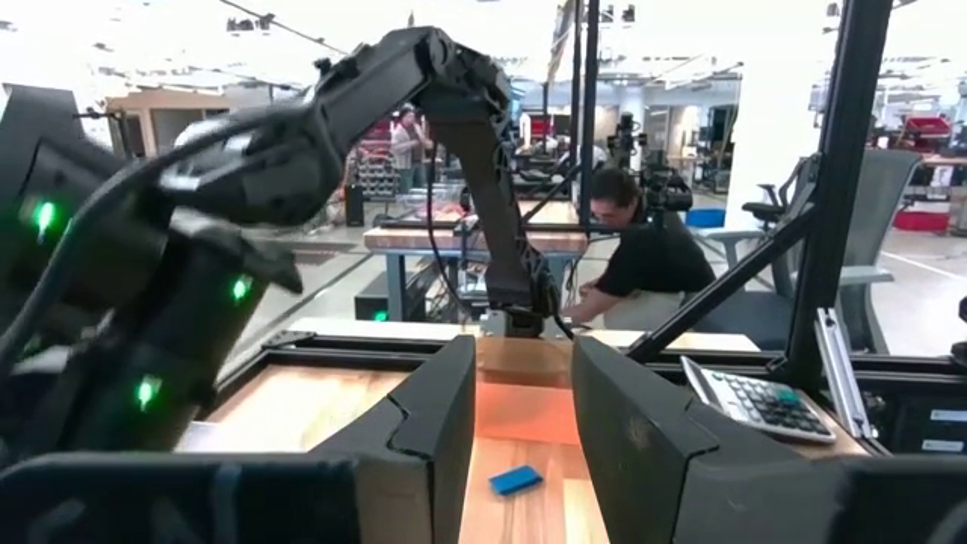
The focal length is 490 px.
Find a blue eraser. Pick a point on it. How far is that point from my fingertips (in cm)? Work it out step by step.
Where the fingertips would meet: at (532, 361), depth ≈ 11.0 cm
Blue eraser: at (522, 478), depth ≈ 46.5 cm
Ahead = object depth - fingertip depth = 46.5 - 11.0 = 35.5 cm
Right of the fingertips ≈ 2.4 cm
Down from the fingertips ≈ 17.4 cm
Total distance = √(ahead² + right² + down²) = √(35.5² + 2.4² + 17.4²) = 39.6 cm
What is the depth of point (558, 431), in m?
0.522
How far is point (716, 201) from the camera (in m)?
4.453
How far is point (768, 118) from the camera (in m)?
4.182
